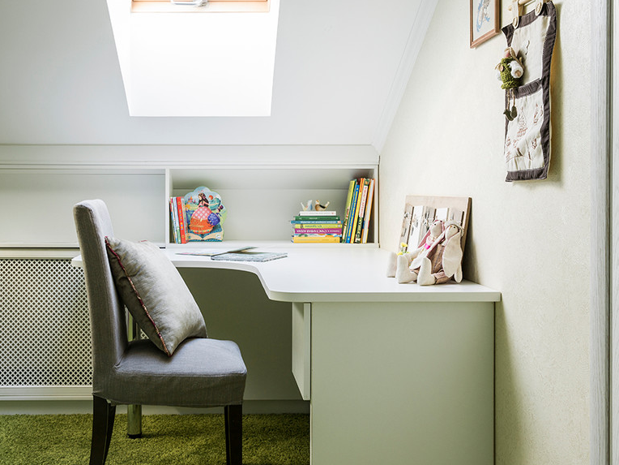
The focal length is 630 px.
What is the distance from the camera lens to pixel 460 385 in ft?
5.17

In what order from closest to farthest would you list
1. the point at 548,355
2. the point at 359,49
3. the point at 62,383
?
the point at 548,355 < the point at 359,49 < the point at 62,383

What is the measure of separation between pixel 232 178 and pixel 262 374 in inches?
35.8

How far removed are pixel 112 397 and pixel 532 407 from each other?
1.13 meters

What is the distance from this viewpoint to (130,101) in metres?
2.66

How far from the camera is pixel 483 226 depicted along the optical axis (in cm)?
168

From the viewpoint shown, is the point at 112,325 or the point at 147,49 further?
the point at 147,49

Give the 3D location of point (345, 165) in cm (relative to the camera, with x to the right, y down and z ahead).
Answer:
(16, -30, 284)

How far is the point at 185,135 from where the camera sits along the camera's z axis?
2762 mm

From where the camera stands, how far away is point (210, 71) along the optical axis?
8.80 ft

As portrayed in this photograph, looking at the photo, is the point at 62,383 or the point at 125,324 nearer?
the point at 125,324

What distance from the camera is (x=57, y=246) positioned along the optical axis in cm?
275

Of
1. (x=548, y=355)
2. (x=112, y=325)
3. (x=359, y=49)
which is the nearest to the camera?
(x=548, y=355)

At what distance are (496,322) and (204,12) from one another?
5.82 ft

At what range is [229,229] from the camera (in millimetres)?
3040

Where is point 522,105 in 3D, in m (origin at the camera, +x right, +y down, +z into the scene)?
(0.48, -0.28, 1.40)

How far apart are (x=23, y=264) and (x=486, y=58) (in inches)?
84.0

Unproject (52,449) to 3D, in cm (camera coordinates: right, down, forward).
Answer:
(-96, 81, 240)

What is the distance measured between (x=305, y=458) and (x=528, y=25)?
166 centimetres

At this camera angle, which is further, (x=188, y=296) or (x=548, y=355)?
(x=188, y=296)

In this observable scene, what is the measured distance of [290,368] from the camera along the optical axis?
288cm

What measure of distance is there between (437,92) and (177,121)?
1184 mm

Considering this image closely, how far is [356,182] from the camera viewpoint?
2.88m
